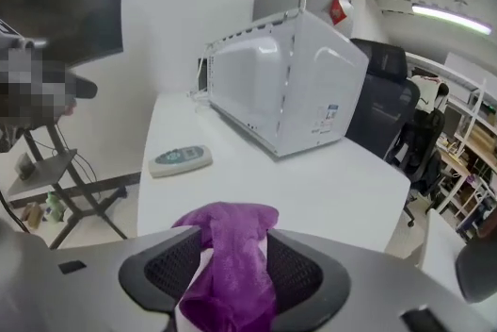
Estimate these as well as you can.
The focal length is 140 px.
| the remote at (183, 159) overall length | 11.2 centimetres |
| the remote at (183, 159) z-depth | 23.7 centimetres |
